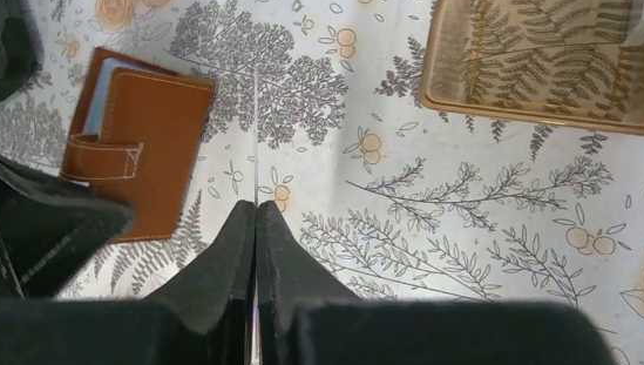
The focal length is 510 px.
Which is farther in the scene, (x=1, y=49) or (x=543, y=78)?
(x=1, y=49)

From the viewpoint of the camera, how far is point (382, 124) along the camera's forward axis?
10.85 inches

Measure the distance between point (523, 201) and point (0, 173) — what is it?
233 millimetres

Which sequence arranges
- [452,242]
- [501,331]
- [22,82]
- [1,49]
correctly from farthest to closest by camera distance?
[22,82], [1,49], [452,242], [501,331]

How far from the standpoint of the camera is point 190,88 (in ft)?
0.97

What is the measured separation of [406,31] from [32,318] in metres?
0.26

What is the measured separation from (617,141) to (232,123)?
199 millimetres

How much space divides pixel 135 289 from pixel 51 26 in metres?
0.21

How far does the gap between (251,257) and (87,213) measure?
17.8cm

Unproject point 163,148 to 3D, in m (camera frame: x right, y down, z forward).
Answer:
(-0.096, -0.021, 0.298)

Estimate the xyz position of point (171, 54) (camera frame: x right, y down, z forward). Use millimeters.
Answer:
(-100, -85, 325)

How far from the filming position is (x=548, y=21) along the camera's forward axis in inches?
9.59

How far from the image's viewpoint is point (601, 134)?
240 millimetres

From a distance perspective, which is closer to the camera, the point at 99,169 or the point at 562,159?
the point at 562,159

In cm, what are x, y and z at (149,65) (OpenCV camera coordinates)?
(-11.1, -7.6, 31.3)

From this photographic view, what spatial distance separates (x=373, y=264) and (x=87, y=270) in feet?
0.72

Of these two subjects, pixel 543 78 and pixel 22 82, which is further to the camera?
pixel 22 82

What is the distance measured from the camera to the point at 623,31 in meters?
0.23

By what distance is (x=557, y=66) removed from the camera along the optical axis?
0.24 m

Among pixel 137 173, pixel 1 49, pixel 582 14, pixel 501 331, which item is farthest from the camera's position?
pixel 1 49

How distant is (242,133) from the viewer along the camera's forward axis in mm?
308

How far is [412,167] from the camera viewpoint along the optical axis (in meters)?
0.27

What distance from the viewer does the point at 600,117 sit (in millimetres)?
238
